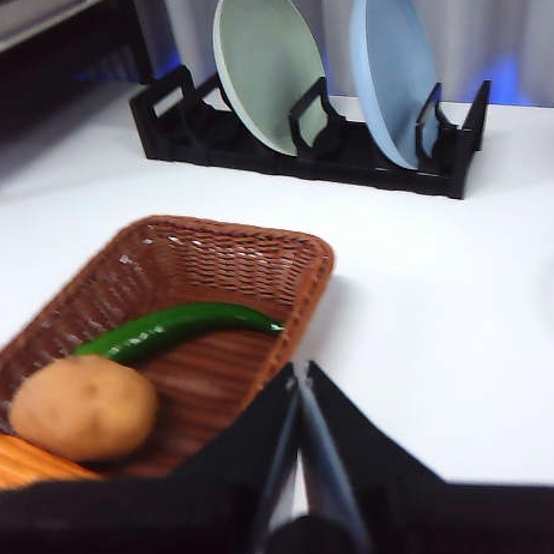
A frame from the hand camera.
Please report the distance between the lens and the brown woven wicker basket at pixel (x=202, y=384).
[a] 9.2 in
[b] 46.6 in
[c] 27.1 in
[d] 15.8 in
d
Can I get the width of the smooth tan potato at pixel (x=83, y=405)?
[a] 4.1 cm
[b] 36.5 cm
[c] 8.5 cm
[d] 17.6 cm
c
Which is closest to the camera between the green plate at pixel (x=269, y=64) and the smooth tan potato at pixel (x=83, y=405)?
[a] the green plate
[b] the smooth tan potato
b
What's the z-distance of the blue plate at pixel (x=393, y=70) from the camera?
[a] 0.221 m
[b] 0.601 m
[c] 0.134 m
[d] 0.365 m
b
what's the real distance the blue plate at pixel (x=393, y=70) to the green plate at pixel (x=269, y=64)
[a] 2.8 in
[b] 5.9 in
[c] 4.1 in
b
